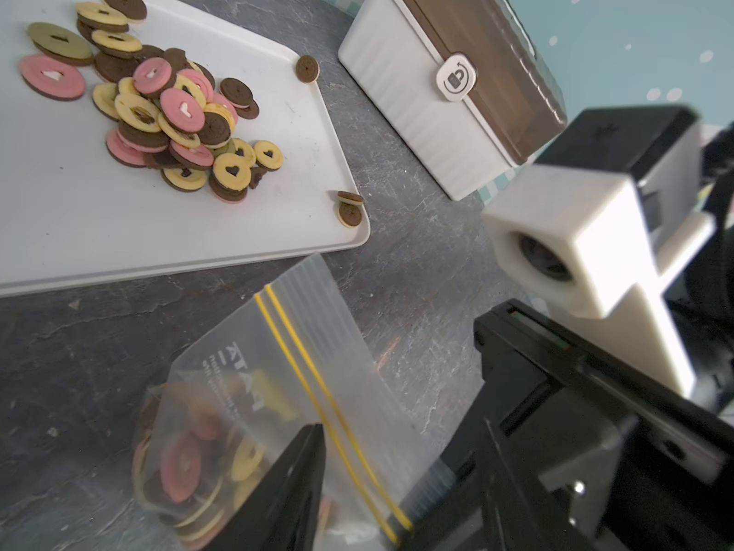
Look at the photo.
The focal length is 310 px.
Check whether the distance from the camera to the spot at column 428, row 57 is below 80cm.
Yep

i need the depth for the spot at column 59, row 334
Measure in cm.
20.2cm

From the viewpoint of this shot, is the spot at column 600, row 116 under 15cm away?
Yep

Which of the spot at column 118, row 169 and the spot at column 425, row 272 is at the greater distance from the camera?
The spot at column 425, row 272

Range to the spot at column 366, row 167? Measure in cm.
44.3cm

